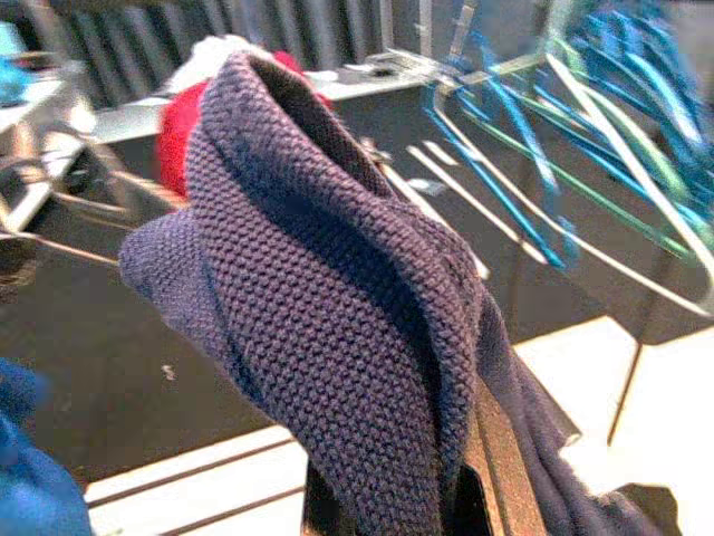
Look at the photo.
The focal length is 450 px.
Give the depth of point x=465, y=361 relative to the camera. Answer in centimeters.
It's 6.0 cm away.
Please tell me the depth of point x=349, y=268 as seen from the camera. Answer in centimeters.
Point x=349, y=268 sits about 6.3 cm away.
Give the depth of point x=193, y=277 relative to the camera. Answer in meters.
0.074 m or so.
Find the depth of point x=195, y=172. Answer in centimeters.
7.1 cm.
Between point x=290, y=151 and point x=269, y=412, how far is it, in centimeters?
I'd say 3.7 cm.
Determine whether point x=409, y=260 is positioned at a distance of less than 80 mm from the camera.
yes
